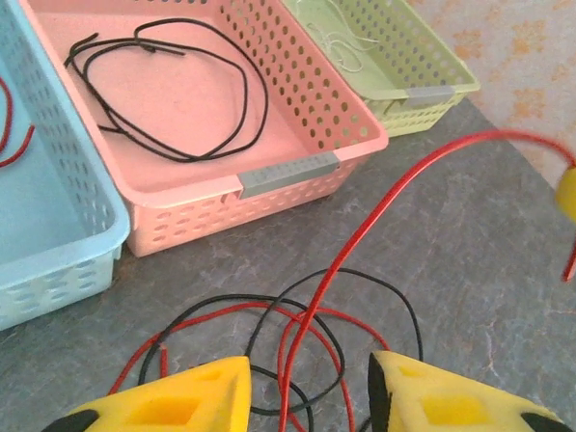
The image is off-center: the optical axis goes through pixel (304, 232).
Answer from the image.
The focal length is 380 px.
> How far is the grey strip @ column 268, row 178 from the fingertips along the camera's axes (x right, y down, z forward)? Express x, y, z in mm as the signed offset from the fingertips to it.
-23, -68, 142
